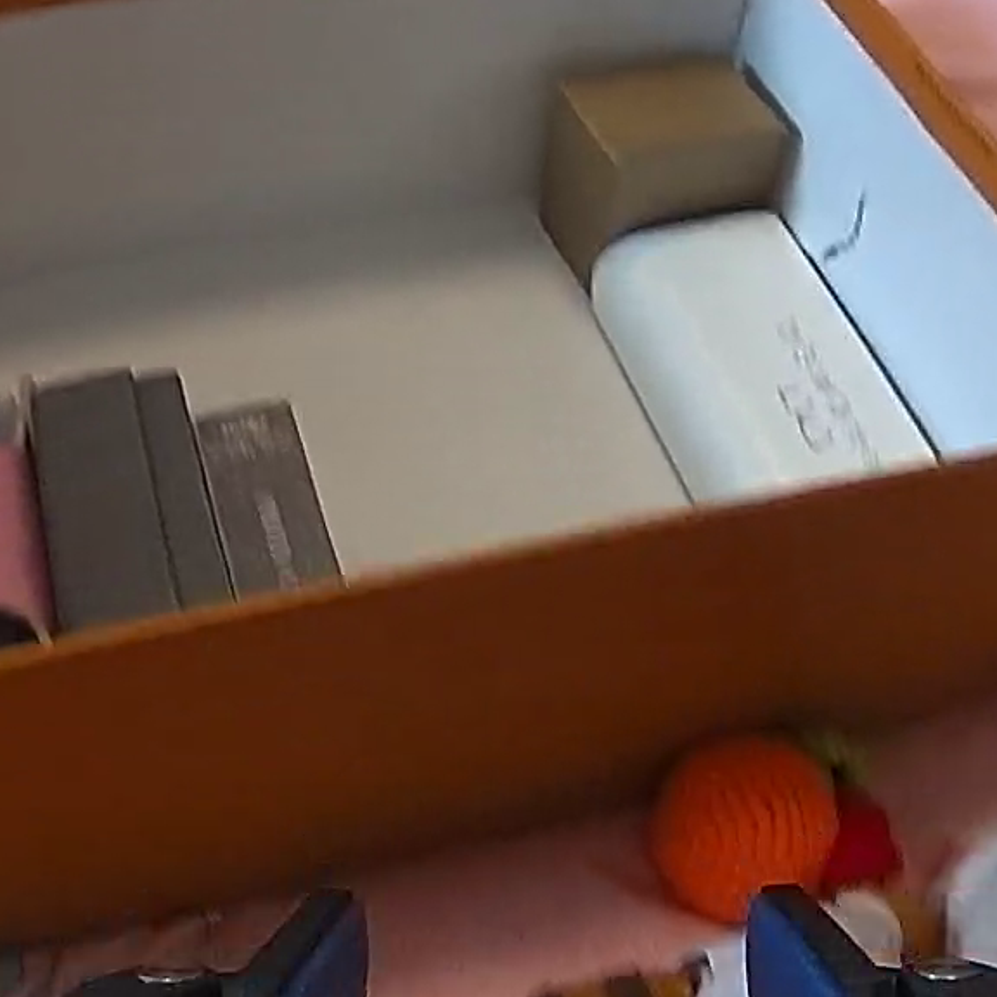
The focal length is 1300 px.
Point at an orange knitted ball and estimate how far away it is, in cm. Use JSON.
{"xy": [750, 816], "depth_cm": 27.0}
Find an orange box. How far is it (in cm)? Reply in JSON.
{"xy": [241, 160], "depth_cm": 36.5}
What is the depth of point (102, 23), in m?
0.31
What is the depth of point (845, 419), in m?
0.34
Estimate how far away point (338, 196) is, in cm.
39.0
